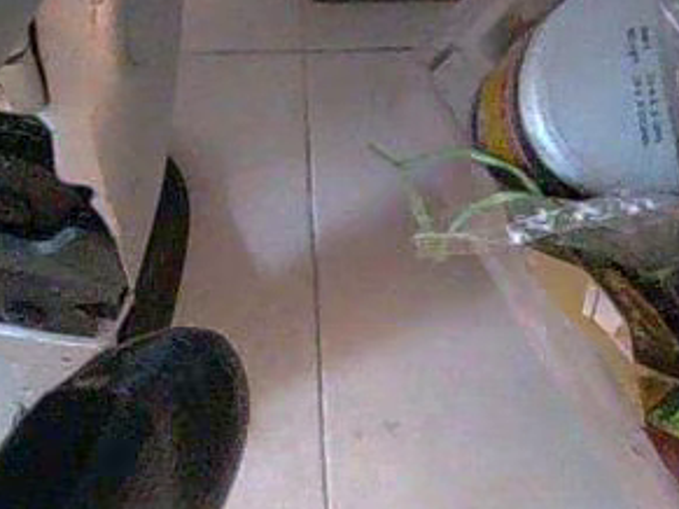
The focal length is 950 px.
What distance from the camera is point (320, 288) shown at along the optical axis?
0.59 meters

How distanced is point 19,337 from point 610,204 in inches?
9.47

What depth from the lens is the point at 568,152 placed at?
30.4 cm

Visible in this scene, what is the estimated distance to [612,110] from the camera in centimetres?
30.1

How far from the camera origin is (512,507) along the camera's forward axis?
54.4cm

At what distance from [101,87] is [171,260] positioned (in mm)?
274

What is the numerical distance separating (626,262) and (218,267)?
0.34m

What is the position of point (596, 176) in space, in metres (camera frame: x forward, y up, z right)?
(0.300, 0.025, 0.083)

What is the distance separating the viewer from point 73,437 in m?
0.07

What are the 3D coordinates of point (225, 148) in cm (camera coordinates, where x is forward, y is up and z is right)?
(58.1, 6.4, -6.8)

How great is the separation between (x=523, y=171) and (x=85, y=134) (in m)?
0.15

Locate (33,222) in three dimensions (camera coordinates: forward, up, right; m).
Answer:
(0.322, 0.010, -0.101)

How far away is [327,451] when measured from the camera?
1.821 ft

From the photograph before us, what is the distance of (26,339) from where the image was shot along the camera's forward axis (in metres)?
0.39

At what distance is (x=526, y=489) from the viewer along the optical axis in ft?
1.80

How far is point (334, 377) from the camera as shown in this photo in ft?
1.88

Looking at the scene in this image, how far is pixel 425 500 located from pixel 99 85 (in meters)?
0.36
